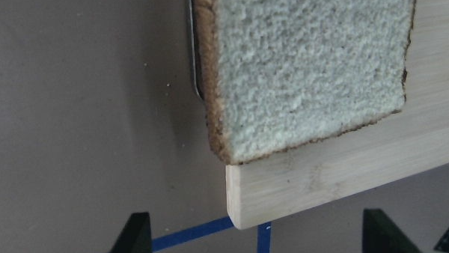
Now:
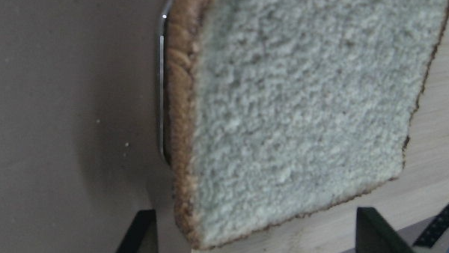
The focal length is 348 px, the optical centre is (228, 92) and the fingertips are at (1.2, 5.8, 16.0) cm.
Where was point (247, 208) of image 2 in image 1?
[267, 131]
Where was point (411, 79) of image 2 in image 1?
[400, 17]
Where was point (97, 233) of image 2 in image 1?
[148, 163]
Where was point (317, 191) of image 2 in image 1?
[327, 119]
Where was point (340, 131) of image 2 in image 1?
[340, 63]
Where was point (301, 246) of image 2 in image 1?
[321, 181]
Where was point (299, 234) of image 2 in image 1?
[319, 169]
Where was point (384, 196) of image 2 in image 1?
[395, 136]
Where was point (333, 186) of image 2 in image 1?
[341, 115]
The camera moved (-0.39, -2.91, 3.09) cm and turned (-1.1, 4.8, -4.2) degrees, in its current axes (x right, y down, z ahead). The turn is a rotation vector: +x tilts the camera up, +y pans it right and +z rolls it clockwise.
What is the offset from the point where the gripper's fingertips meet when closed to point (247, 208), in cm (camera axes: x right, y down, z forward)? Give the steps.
Same point in image 1: (267, 131)
Lens distortion: small
With the camera's turn undone = (267, 131) rotated by (1.1, -4.8, 4.2) degrees = (235, 126)
Parallax in y = 126 − 208 = -82 px
Pixels from centre = 126 − 92 = 34 px
Depth = (focal length × move down − pixels from centre × move ahead) ÷ parallax = (348 × (-2.91) − 34 × 3.09) ÷ (-82) = (-1012.68 − 105.06) ÷ (-82) = -1117.74 ÷ (-82) = 13.6 cm
Right of the camera = (x − centre x) × depth ÷ focal length = (247 − 228) × 13.6 ÷ 348 = 0.7 cm
Down from the camera = (y − centre y) × depth ÷ focal length = (208 − 92) × 13.6 ÷ 348 = 4.5 cm
Offset = (right, down, depth) − fingertips = (0.7, 4.5, 13.6) − (1.2, 5.8, 16.0) = (-0.5, -1.3, -2.4) cm
Between the fingers? maybe
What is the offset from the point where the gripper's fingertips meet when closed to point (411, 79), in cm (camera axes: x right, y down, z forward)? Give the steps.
Same point in image 1: (400, 17)
Lens distortion: small
With the camera's turn undone = (400, 17) rotated by (1.1, -4.8, 4.2) degrees = (371, 24)
Parallax in y = 24 − 79 = -55 px
Pixels from centre = 24 − 92 = -68 px
Depth = (focal length × move down − pixels from centre × move ahead) ÷ parallax = (348 × (-2.91) − (-68) × 3.09) ÷ (-55) = (-1012.68 − (-210.12)) ÷ (-55) = -802.56 ÷ (-55) = 14.6 cm
Right of the camera = (x − centre x) × depth ÷ focal length = (411 − 228) × 14.6 ÷ 348 = 7.7 cm
Down from the camera = (y − centre y) × depth ÷ focal length = (79 − 92) × 14.6 ÷ 348 = -0.5 cm
Offset = (right, down, depth) − fingertips = (7.7, -0.5, 14.6) − (1.2, 5.8, 16.0) = (6.5, -6.3, -1.4) cm
Between the fingers? no
